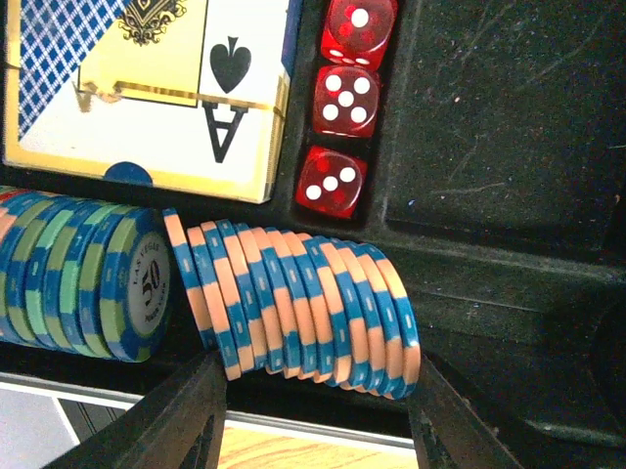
Measured in 3D, the distance from the spot at pixel (581, 446) to the spot at pixel (29, 106) is 16 cm.
From where the picture was taken, the spot at pixel (312, 124) is about 10 cm away.
From the viewpoint of this photo, the spot at pixel (581, 446) is 10 cm away.
A string stretched from the spot at pixel (618, 142) to the spot at pixel (537, 79) would measure 3 cm.
The spot at pixel (83, 115) lies at a distance from the spot at pixel (420, 76) of about 9 cm.
